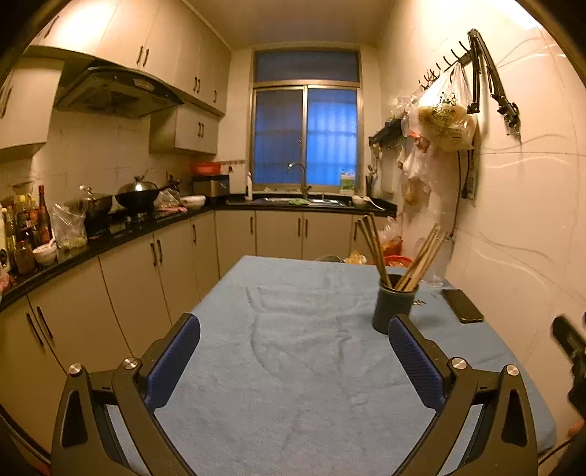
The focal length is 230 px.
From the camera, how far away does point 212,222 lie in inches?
66.76

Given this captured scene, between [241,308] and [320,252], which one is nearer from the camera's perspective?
[241,308]

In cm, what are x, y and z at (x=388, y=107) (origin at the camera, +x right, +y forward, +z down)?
(83.7, 155.4, -127.2)

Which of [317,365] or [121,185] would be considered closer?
[317,365]

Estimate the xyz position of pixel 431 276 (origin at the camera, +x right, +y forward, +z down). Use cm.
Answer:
(41.2, 57.4, 7.3)

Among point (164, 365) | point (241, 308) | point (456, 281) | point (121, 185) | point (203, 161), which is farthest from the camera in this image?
point (203, 161)

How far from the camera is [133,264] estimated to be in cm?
87.8

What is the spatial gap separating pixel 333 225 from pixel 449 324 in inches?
50.30

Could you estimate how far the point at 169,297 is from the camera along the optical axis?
46.35 inches

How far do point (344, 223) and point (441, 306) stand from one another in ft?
3.89

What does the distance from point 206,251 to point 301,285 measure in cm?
125.1

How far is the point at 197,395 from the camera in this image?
238 millimetres

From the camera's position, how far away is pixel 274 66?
5.893ft

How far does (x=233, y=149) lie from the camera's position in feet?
6.74

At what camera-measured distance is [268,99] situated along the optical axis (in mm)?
1947

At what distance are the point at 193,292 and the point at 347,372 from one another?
4.632ft

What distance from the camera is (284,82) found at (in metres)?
1.83

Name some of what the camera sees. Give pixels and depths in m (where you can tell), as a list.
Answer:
- counter (110,238): 0.747 m
- black phone (462,306): 0.442 m
- dark round holder (394,306): 0.365 m
- clear glass (438,264)
- blue-cloth table (293,330): 0.402 m
